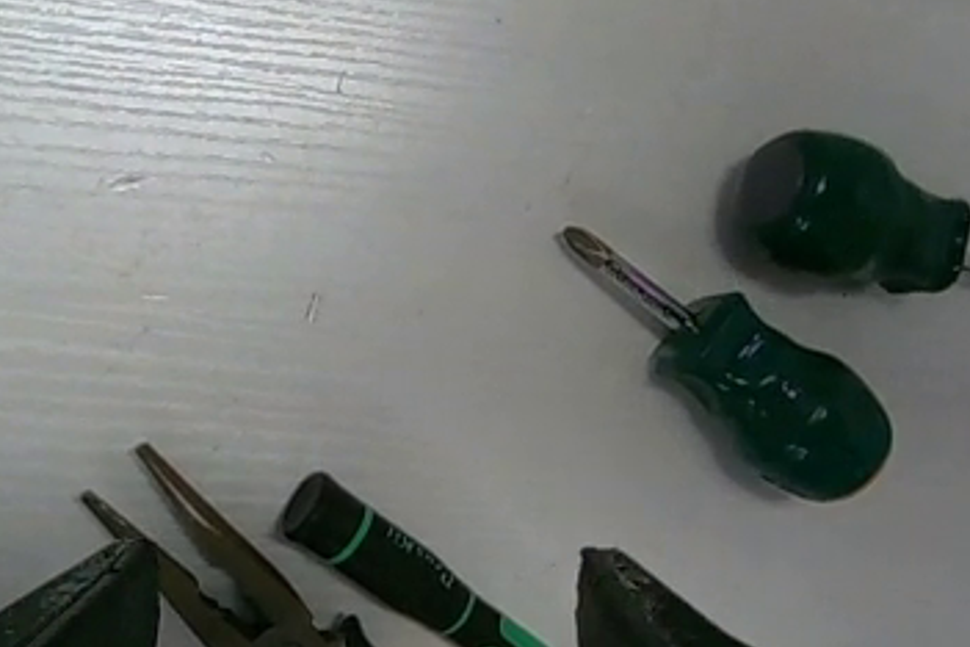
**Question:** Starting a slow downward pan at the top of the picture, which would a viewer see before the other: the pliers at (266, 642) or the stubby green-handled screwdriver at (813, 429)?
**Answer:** The stubby green-handled screwdriver.

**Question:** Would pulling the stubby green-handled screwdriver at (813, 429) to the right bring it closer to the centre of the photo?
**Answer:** No.

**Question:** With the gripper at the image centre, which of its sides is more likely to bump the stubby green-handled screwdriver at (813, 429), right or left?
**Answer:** Right.

